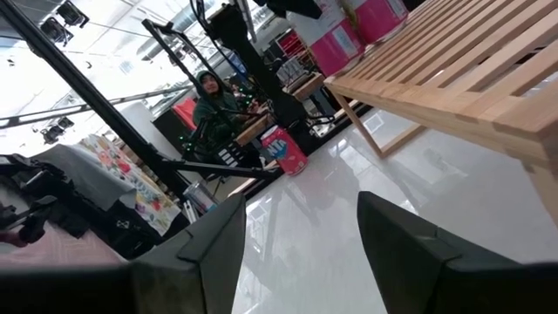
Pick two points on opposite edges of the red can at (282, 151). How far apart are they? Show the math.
Real span: about 6.3 cm
Opposite edges: (275, 158), (294, 142)
Apparent span = sqrt((294 - 275)^2 + (158 - 142)^2) = 25 px
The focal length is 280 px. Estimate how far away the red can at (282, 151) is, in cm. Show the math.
Distance from the camera = focal length * real span / apparent span = 280 * 6.3 / 25 = 70.6 cm
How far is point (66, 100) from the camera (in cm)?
396.0
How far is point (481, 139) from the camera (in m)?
0.125
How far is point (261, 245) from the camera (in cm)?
53.5
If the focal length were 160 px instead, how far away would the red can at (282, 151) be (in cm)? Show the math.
Distance from the camera = focal length * real span / apparent span = 160 * 6.3 / 25 = 40.3 cm
